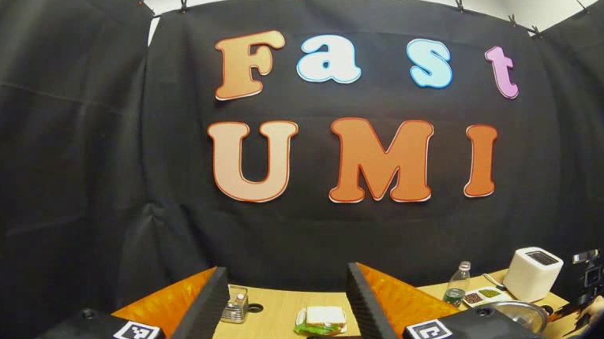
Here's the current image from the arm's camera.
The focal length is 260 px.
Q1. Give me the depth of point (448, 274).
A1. 0.779 m, roughly.

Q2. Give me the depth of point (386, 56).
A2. 0.790 m, roughly.

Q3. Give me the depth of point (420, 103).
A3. 0.777 m, roughly.

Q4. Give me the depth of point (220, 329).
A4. 0.494 m, roughly.

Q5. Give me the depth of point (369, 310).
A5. 0.095 m, roughly.

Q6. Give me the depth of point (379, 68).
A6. 0.792 m, roughly.

